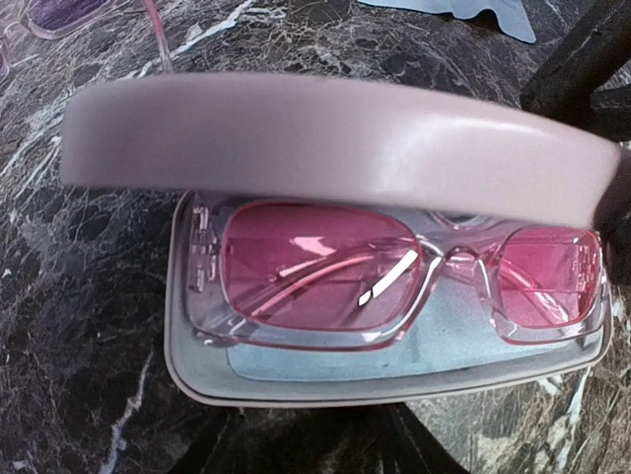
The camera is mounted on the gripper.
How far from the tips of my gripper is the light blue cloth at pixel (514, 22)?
That's about 24.2 centimeters.
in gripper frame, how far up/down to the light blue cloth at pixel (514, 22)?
Shift 14.9 centimeters up.
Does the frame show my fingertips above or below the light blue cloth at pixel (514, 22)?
In the frame, the fingertips are below the light blue cloth at pixel (514, 22).
